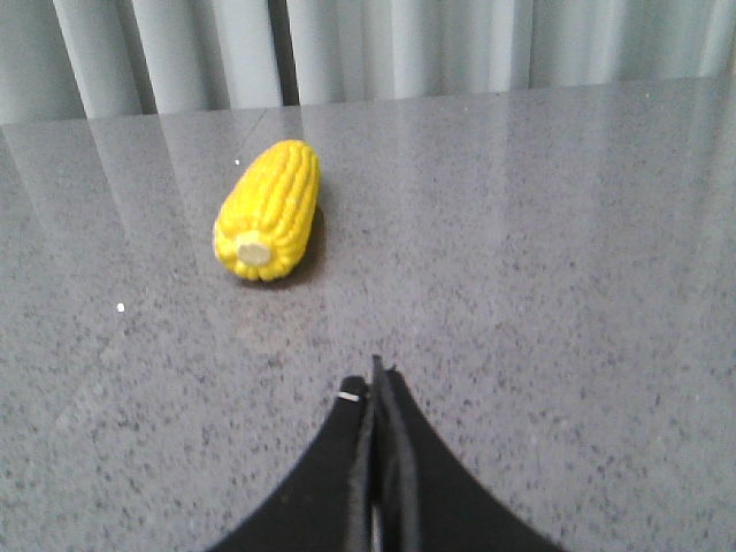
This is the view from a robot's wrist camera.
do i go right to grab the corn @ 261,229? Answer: No
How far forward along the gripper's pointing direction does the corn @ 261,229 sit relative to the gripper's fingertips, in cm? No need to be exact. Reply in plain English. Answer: The forward offset of the corn @ 261,229 from the gripper's fingertips along the gripper's pointing direction is 18 centimetres.
